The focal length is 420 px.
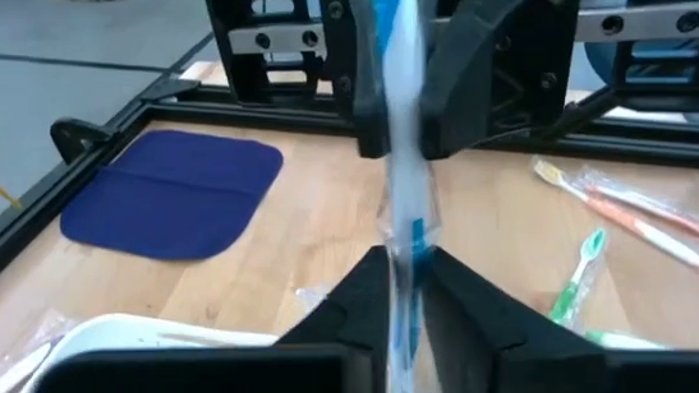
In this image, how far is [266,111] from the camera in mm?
536

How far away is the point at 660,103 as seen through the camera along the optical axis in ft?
0.426

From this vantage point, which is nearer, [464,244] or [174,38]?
[464,244]

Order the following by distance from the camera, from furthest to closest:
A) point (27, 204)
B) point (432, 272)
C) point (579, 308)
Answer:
point (27, 204)
point (579, 308)
point (432, 272)

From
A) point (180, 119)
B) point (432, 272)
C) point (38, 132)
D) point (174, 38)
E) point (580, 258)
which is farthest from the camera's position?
point (174, 38)

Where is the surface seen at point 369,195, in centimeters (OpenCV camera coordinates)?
(2.2, -0.1, 43.7)

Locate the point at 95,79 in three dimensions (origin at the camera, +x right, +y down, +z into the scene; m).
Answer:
(-1.498, -0.690, 2.457)

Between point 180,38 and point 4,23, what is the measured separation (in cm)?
139.6

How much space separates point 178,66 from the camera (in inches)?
100.65

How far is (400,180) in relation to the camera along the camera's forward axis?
0.087 metres

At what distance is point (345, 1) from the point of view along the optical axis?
0.129 m

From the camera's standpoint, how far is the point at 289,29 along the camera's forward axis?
155mm

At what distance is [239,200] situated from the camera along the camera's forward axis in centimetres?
43.2

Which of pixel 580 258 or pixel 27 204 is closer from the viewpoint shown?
pixel 580 258

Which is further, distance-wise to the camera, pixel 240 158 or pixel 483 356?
pixel 240 158

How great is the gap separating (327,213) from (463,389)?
347 millimetres

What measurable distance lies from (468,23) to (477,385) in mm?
76

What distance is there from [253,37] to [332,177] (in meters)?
0.302

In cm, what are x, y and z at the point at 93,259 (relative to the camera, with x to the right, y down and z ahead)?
(-22.9, 5.7, 37.8)

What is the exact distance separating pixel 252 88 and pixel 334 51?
0.173ft

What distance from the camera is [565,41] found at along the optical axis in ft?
0.385

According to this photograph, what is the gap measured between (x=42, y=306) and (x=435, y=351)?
0.369 metres

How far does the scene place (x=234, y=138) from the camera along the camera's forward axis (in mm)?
515
